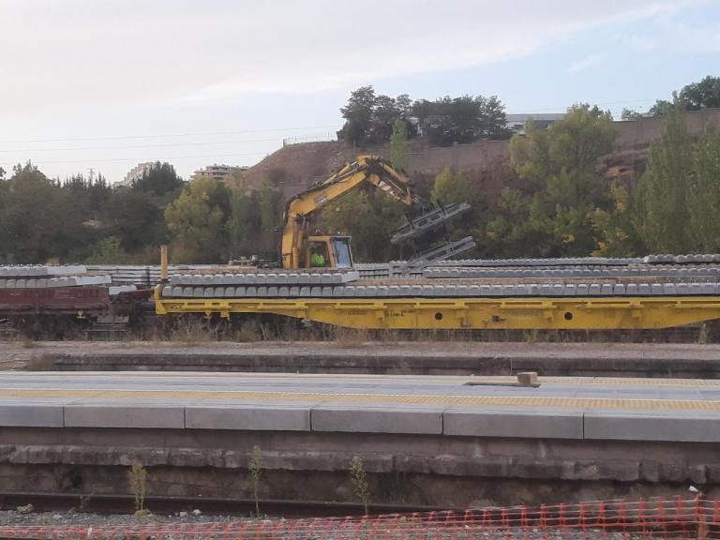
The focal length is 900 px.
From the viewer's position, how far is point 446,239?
175 ft

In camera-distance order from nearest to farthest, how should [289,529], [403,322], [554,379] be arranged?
[289,529] < [554,379] < [403,322]

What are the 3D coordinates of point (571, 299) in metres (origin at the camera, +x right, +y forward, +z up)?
(4.59, 19.73, -0.64)

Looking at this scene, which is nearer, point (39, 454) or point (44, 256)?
point (39, 454)

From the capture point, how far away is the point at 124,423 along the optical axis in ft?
28.7

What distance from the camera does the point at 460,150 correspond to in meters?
76.5

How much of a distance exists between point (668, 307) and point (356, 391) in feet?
36.9

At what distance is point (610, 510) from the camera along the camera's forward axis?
24.7 feet

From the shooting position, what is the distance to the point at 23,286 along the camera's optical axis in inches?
927

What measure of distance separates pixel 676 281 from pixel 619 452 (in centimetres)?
1450

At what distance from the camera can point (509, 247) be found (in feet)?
191

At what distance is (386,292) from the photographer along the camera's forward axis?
20.6 metres

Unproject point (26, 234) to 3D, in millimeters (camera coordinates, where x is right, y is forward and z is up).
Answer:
(-23037, 61120, 2432)

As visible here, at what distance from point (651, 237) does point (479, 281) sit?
2234cm

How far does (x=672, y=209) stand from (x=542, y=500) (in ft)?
115

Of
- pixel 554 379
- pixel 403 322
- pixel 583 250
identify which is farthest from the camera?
pixel 583 250

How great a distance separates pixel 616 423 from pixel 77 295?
60.3ft

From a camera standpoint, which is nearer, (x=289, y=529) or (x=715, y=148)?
(x=289, y=529)

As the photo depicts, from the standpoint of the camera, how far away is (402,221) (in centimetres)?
5629

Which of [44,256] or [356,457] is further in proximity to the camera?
[44,256]

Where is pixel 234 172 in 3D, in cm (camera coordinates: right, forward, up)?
(-1106, 7886, 857)

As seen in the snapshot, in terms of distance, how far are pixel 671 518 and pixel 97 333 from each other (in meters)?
19.0

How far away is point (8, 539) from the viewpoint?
7107 mm
